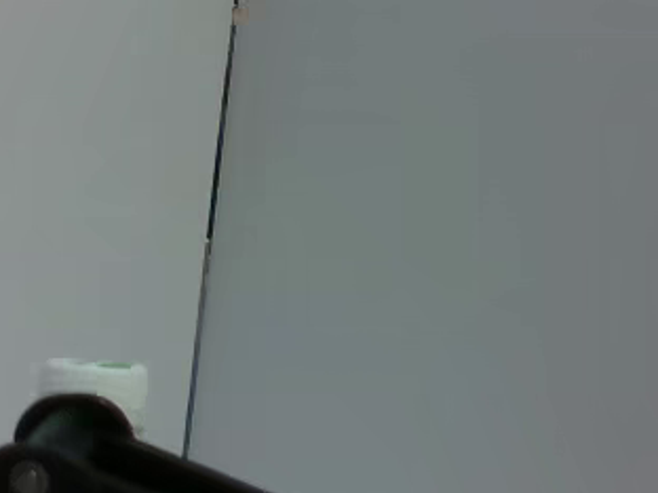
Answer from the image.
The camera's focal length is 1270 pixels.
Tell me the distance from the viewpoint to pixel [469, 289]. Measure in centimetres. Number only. 66.3
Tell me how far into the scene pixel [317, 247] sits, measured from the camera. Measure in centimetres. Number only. 76.4
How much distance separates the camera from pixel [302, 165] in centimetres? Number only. 78.3
